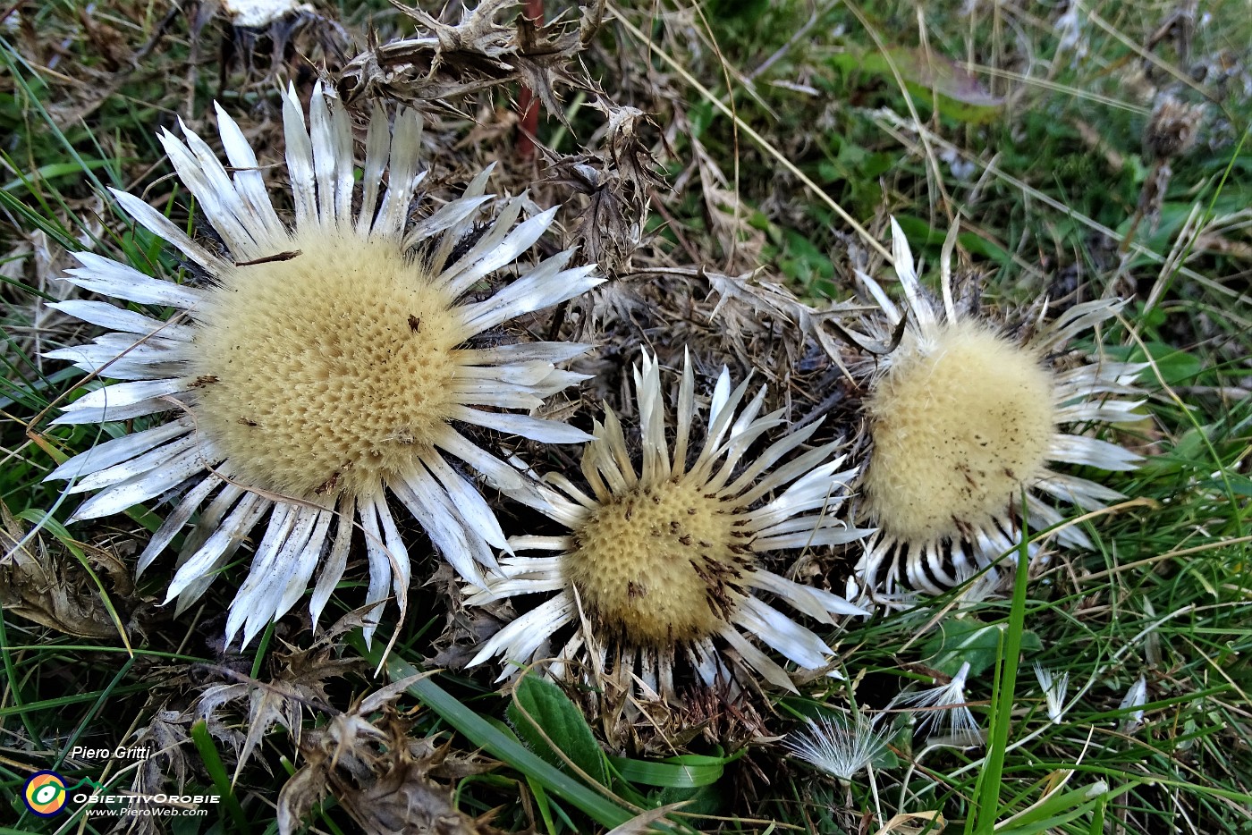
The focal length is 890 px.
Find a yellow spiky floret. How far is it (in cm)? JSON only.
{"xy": [327, 366], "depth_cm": 14.8}
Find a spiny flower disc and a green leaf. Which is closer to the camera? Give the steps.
Spiny flower disc: at (319, 366), depth ≈ 14.8 cm
Green leaf: at (926, 79), depth ≈ 24.7 cm
Compare the depths: 14.8 < 24.7
Closer to the camera: spiny flower disc
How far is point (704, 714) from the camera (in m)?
0.159
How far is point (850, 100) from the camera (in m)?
0.246
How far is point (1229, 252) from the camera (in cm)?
24.1
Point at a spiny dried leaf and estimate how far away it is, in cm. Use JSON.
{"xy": [611, 189], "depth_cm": 15.8}
